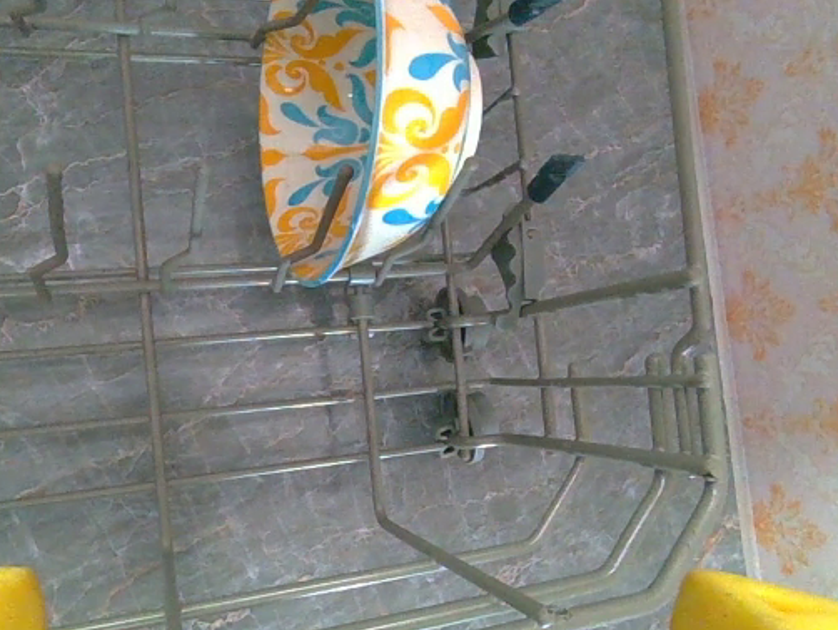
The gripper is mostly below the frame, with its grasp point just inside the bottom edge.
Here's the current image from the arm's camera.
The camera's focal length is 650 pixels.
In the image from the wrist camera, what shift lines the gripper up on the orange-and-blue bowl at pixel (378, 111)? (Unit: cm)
Right by 0.5 centimetres, up by 5.5 centimetres.

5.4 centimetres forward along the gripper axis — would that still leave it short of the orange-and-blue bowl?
Yep.

